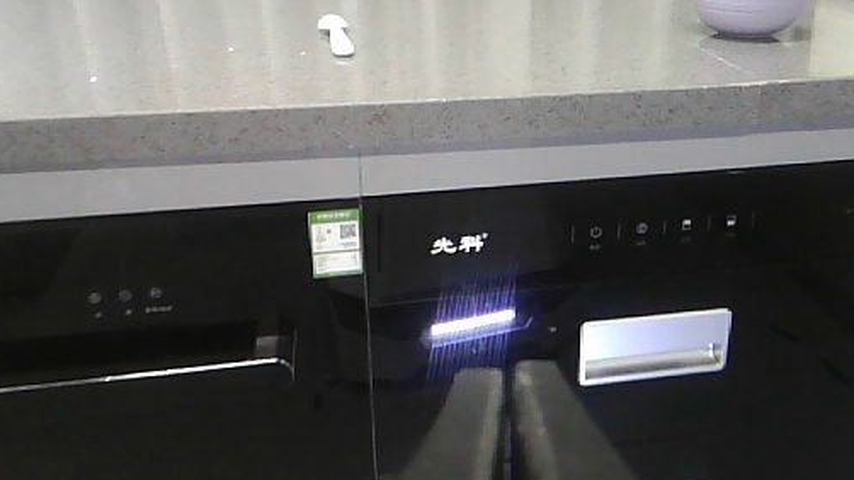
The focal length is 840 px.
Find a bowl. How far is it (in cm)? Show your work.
Location: (745, 5)
Opposite edges: (694, 5), (805, 5)
Span in pixels = 805 − 694 = 111 px
True span ≈ 11.7 cm
Depth = focal length × true span / span in pixels = 840 × 11.7 / 111 = 88.5 cm
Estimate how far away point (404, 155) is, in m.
0.753
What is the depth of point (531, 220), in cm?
80.7
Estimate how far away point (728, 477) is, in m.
0.995
